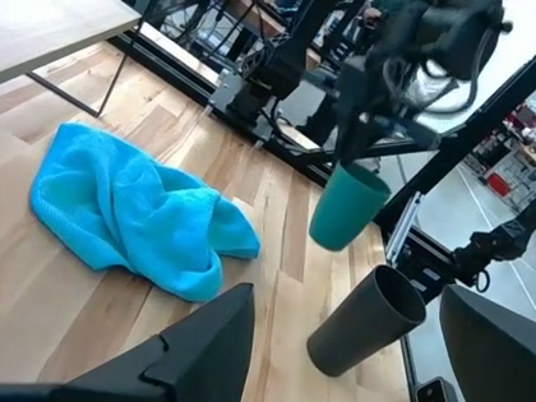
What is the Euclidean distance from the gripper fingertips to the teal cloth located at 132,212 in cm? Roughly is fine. 36
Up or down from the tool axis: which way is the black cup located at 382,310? down
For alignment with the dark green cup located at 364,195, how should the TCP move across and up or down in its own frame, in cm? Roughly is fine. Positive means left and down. -4, 7
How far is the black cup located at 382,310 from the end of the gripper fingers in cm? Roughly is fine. 32
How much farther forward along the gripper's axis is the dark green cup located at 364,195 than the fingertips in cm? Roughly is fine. 39
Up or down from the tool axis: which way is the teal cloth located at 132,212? down
